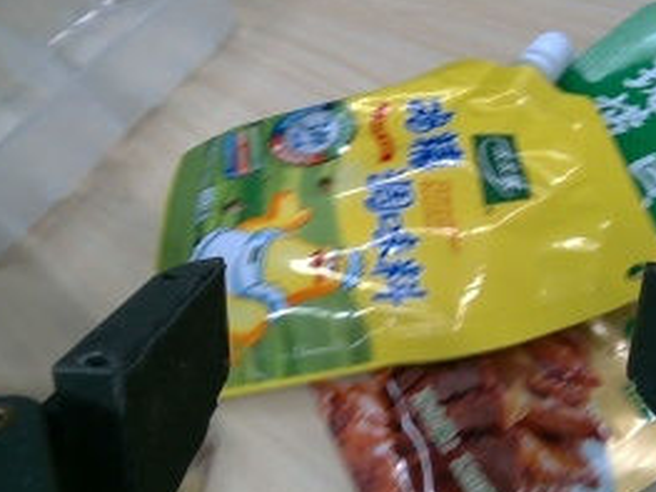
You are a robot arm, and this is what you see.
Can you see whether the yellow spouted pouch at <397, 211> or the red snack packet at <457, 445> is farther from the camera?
the yellow spouted pouch
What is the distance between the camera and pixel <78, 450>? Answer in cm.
around 6.7 cm
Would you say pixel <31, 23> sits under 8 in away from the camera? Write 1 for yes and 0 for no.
0
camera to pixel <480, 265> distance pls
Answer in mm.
around 196 mm
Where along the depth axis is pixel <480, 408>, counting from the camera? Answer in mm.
around 180 mm
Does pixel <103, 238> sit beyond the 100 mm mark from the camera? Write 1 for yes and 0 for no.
1
